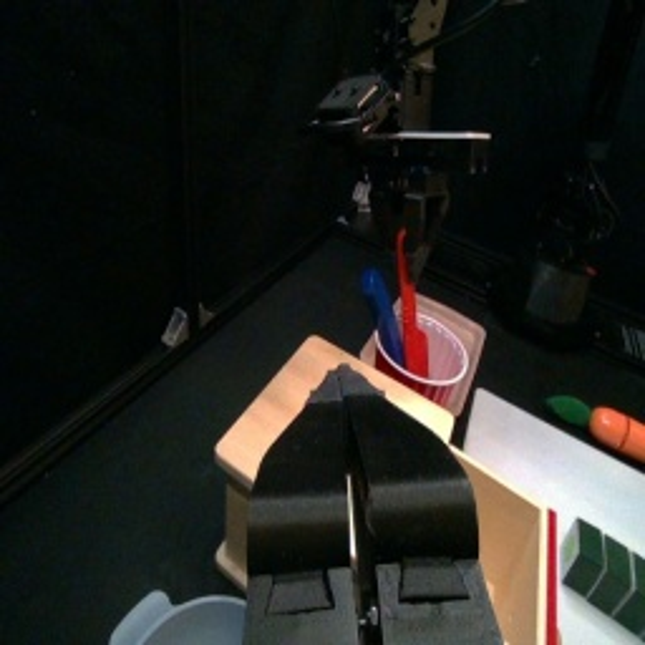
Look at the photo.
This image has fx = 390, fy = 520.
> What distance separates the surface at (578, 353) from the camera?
The z-distance from the camera to the surface at (578, 353) is 0.73 m.
